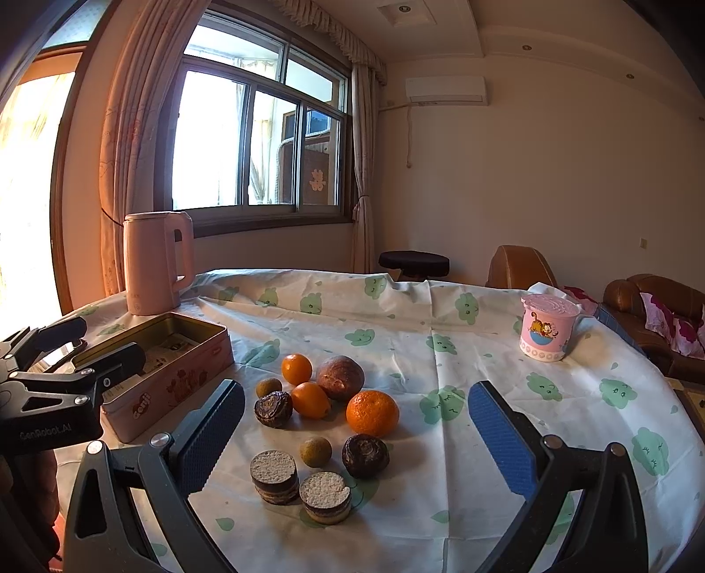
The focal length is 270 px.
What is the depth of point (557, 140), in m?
1.58
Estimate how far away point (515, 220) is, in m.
2.04
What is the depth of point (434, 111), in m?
2.06
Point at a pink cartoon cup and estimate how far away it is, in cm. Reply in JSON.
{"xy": [549, 317], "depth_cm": 31.6}
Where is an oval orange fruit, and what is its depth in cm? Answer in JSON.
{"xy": [373, 411], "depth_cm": 21.5}
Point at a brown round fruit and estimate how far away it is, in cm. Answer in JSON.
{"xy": [341, 377], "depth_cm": 25.3}
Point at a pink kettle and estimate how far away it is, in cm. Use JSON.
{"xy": [153, 283], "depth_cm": 45.0}
